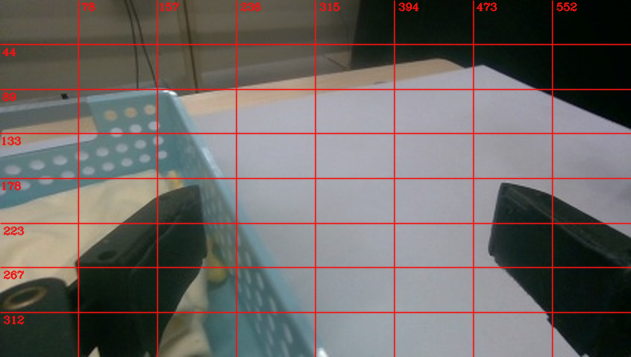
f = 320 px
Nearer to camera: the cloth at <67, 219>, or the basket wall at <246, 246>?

basket wall

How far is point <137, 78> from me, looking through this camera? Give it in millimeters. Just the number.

1324

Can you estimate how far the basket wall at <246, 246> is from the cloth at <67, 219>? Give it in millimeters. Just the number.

146

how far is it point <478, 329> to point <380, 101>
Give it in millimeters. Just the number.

346

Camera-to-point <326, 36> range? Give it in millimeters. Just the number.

1733

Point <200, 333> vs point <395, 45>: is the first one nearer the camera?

Yes.

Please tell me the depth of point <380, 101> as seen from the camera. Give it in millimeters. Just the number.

493

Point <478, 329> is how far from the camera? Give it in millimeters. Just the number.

232

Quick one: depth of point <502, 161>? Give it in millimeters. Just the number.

406

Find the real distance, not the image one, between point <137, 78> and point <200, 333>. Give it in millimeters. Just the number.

1430

